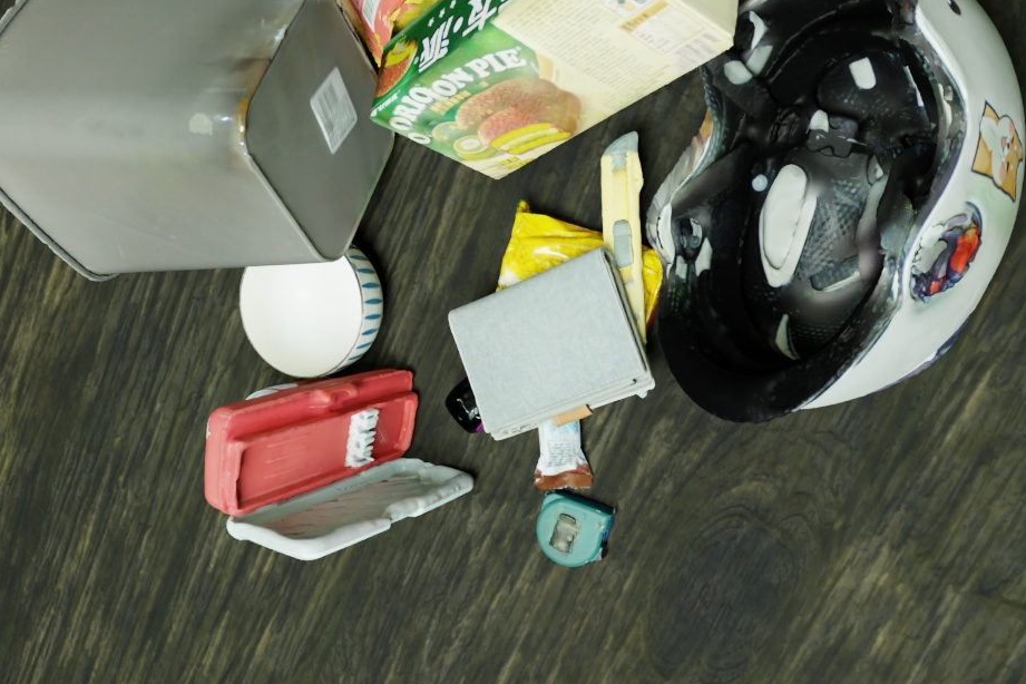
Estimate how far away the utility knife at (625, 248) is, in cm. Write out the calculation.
Edges: (632, 131), (637, 334)
Actual size parallel to the image plane ≈ 14.0 cm
Size in pixels = √((637 - 632)² + (334 - 131)²) = 203 px
Focal length ≈ 1020 px
Depth = focal length × actual size / size in pixels = 1020 × 14.0 / 203 = 70.3 cm
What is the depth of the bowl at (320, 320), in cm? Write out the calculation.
Edges: (239, 308), (383, 308)
Actual size parallel to the image plane ≈ 11.5 cm
Size in pixels = 383 - 239 = 144 px
Depth = focal length × actual size / size in pixels = 1020 × 11.5 / 144 = 81.5 cm
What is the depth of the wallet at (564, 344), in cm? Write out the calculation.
Edges: (464, 371), (634, 316)
Actual size parallel to the image plane ≈ 12.5 cm
Size in pixels = √((634 - 464)² + (371 - 316)²) = 179 px
Depth = focal length × actual size / size in pixels = 1020 × 12.5 / 179 = 71.2 cm
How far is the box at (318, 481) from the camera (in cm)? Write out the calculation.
Edges: (205, 496), (417, 404)
Actual size parallel to the image plane ≈ 16.6 cm
Size in pixels = √((417 - 205)² + (496 - 404)²) = 231 px
Depth = focal length × actual size / size in pixels = 1020 × 16.6 / 231 = 73.3 cm
